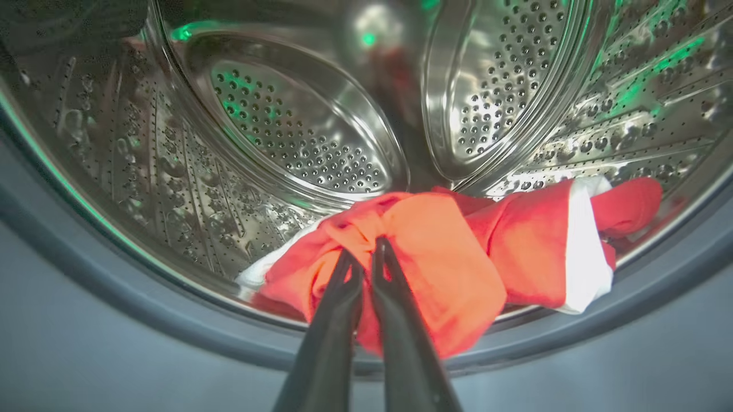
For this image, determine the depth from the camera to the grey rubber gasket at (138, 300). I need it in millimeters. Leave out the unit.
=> 156
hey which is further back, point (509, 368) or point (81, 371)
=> point (509, 368)
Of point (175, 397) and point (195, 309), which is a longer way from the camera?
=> point (195, 309)
